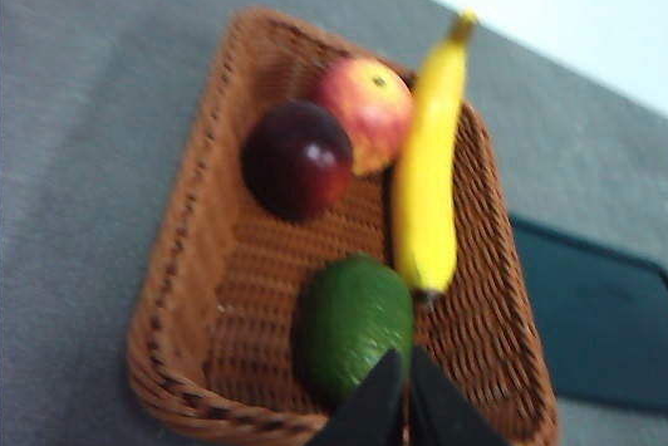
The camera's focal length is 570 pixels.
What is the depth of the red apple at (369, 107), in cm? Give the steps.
True size ≈ 7.1 cm
Endpoints: (346, 59), (395, 158)
Size in the image = √((395 − 346)² + (158 − 59)²) = 110 px
Depth = focal length × true size ÷ size in the image = 570 × 7.1 ÷ 110 = 36.8 cm
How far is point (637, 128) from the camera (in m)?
0.770
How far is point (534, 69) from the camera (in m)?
0.724
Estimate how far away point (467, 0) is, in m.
0.712
